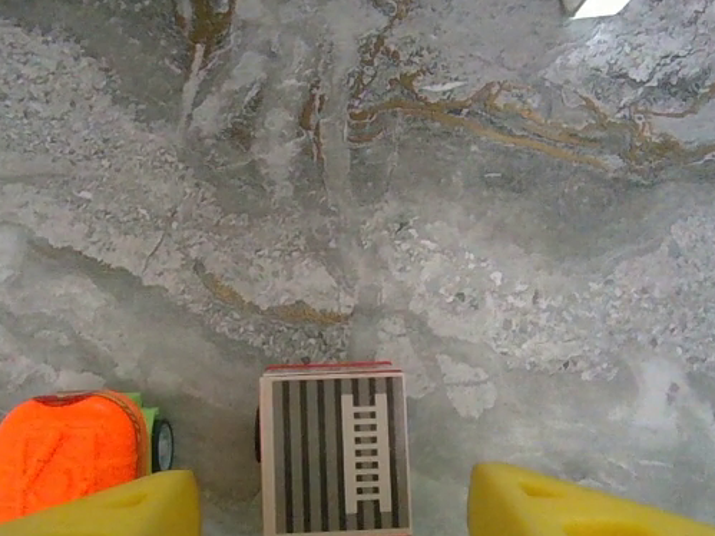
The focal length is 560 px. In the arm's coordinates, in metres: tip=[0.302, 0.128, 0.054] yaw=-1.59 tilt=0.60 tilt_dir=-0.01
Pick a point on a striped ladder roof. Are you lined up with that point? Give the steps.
Striped ladder roof: at (337, 473)
Going straight down, the gripper lands at: (335, 489)
Gap right in the image ~ 0.000 m
Gap up in the image ~ 0.003 m
Image right, in the arm's axes = (cos(yaw), sin(yaw)) = (cos(-1.59), sin(-1.59)) = (-0.019, -1.000)
Image up, in the arm's axes = (-sin(yaw), cos(yaw)) = (1.000, -0.019)
Move = gap right * image right + gap up * image up = 0.000 * (-0.019, -1.000) + 0.003 * (1.000, -0.019) = (0.003, 0.000) m
Goal = tip + move = (0.302, 0.128) + (0.003, 0.000) = (0.305, 0.128) m
Length of the move = sqrt(0.003**2 + 0.000**2) = 0.003 m
Lined up (within 0.02 m)? 0.003 < 0.02, so yes
